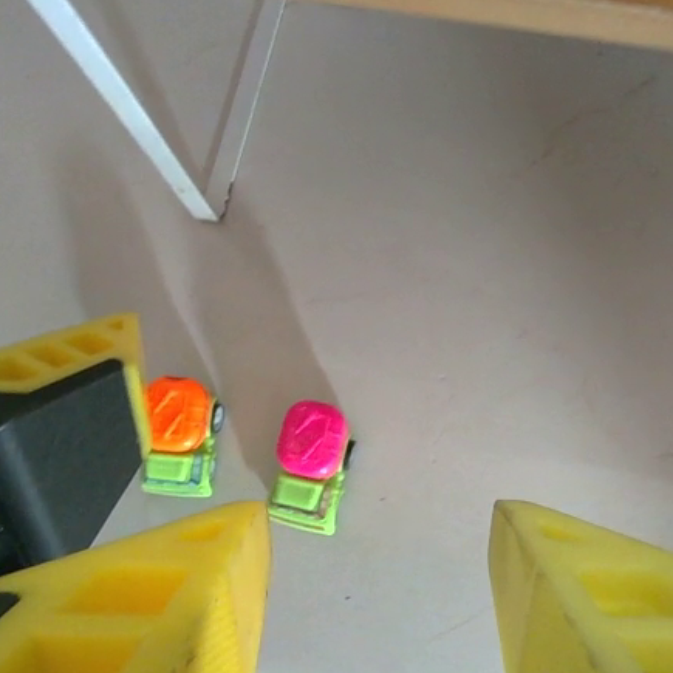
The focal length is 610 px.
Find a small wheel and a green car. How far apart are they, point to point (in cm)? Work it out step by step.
Small wheel: pixel (215, 409), depth ≈ 26.5 cm
Green car: pixel (316, 443), depth ≈ 23.5 cm
Difference in the image plane ≈ 4.7 cm
Depth difference = 26.5 − 23.5 = 3.0 cm
Straight-line distance = √(difference in the image plane² + depth difference²) = √(4.7² + 3.0²) = 5.6 cm
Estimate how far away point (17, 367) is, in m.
0.139
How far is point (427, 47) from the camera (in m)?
0.314
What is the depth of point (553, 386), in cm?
26.9
